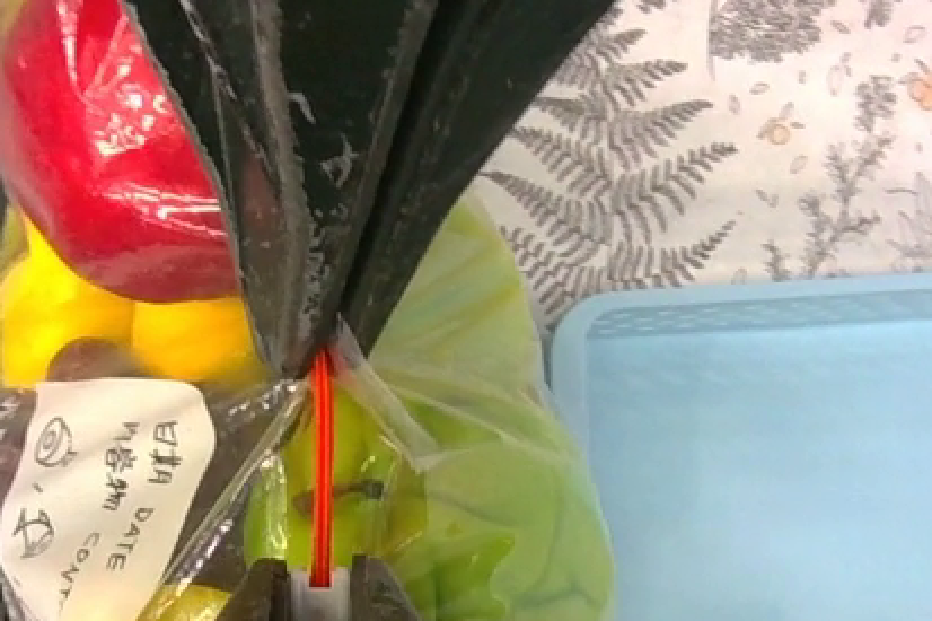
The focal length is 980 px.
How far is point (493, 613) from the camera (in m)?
0.16
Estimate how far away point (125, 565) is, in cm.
16.6
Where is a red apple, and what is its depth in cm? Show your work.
Position in the image: (100, 163)
Opposite edges: (20, 7), (167, 300)
Apparent size = √((167 − 20)² + (300 − 7)²) = 328 px
Actual size ≈ 5.3 cm
Depth = focal length × actual size / apparent size = 980 × 5.3 / 328 = 15.8 cm
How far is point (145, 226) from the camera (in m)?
0.16
